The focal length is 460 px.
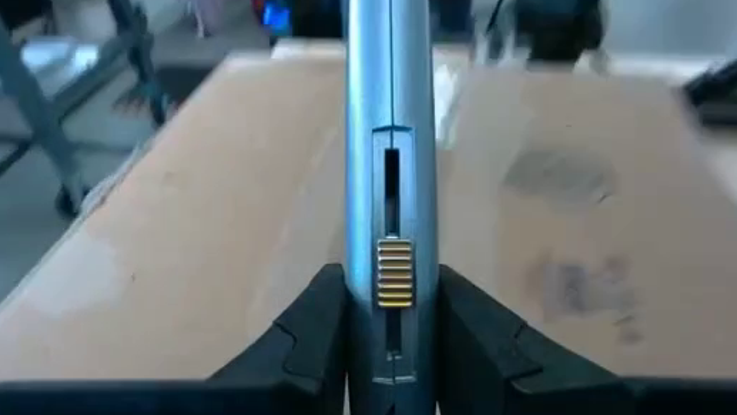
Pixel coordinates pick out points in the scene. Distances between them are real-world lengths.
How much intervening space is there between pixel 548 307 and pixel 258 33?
2797mm

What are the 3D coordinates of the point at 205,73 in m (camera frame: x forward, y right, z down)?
(2.316, -0.837, -0.689)

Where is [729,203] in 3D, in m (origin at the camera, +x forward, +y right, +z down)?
(0.231, 0.173, -0.002)

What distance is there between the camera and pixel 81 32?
272.6cm

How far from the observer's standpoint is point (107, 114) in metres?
2.05

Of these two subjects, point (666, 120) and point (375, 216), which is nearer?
point (375, 216)

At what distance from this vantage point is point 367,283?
0.280ft

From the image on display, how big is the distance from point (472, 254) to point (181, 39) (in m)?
2.90

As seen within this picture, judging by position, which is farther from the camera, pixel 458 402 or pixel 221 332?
pixel 221 332

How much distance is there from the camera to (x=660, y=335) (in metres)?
0.18

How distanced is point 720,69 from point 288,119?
50.5 centimetres

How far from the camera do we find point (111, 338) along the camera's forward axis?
0.575ft

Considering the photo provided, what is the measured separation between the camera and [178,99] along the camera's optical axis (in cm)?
213.2

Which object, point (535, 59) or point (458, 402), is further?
point (535, 59)

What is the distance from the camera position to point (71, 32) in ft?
8.96

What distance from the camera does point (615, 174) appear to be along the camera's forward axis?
24.6 cm

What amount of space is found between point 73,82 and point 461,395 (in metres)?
1.78

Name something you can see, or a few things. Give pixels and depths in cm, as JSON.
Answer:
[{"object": "yellow slider", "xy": [391, 273], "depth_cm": 8.4}]
